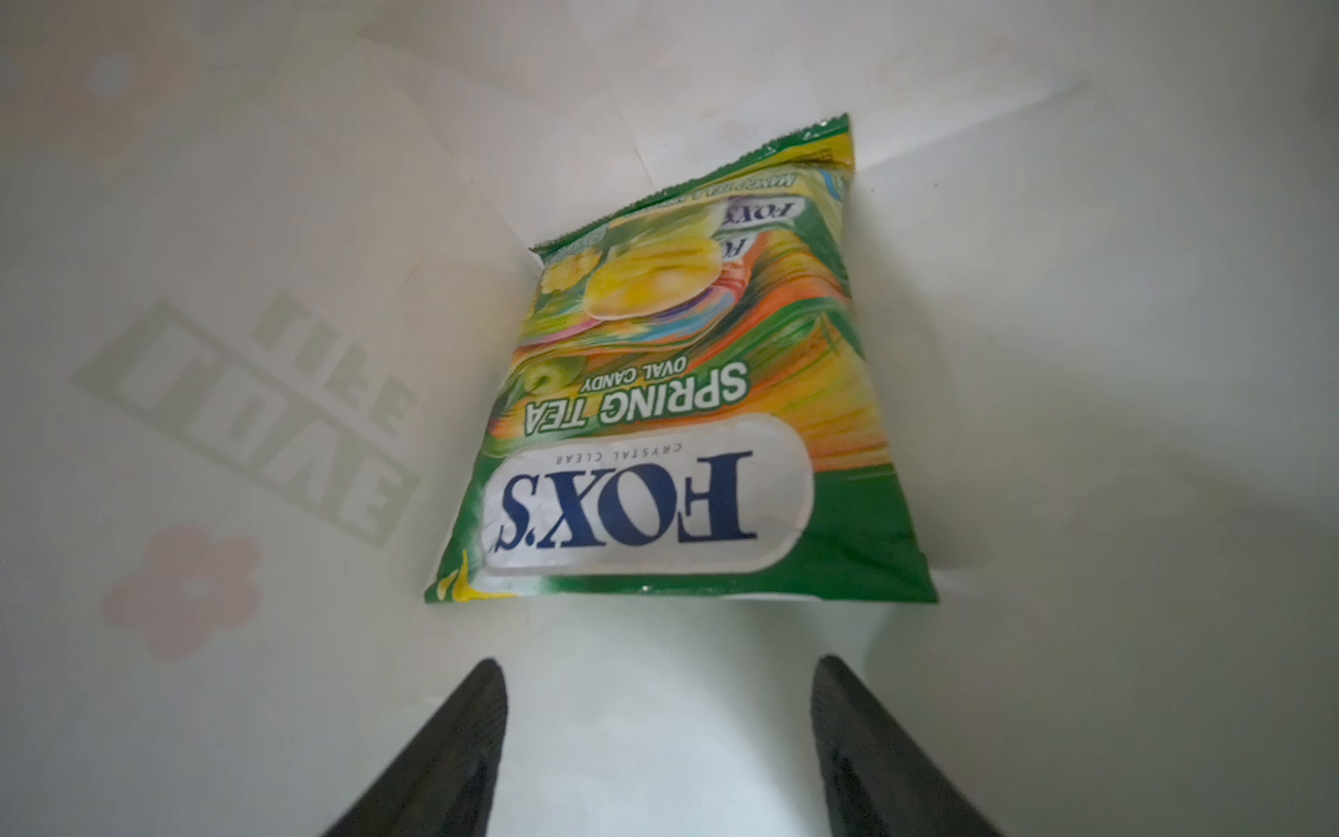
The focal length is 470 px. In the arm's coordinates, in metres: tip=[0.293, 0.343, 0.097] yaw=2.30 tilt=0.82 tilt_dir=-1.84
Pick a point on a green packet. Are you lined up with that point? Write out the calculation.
Green packet: at (685, 463)
Where the gripper would land if lowered vertically: (749, 632)
Error right in the image ≈ -0.007 m
Error up in the image ≈ 0.044 m
Image right, in the arm's axes = (cos(yaw), sin(yaw)) = (cos(2.30), sin(2.30)) = (-0.666, 0.746)
Image up, in the arm's axes = (-sin(yaw), cos(yaw)) = (-0.746, -0.666)
Move = error right × image right + error up × image up = -0.007 × (-0.666, 0.746) + 0.044 × (-0.746, -0.666) = (-0.028, -0.035) m
New position = tip + move = (0.293, 0.343) + (-0.028, -0.035) = (0.265, 0.308) m
Length of the move = √((-0.028)² + (-0.035)²) = 0.045 m
Lined up (within 0.02 m)? 0.045 ≥ 0.02, so no
